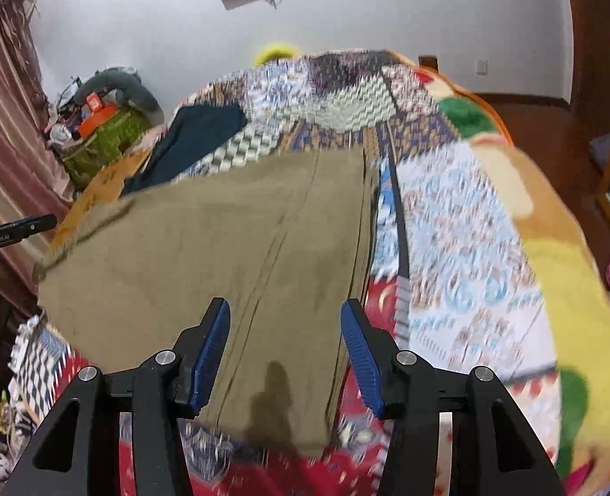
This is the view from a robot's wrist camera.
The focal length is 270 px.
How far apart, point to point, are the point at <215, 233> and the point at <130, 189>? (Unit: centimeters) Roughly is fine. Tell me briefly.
The distance of the point at <215, 233> from the point at <130, 189> is about 40 cm.

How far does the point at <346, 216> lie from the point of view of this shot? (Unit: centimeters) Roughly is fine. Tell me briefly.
From the lens, the point at <346, 216> is about 26 cm away.

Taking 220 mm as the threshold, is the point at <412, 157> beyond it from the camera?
yes

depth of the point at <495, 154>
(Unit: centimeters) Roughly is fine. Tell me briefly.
The range from the camera to the point at <495, 154> is 24 cm.

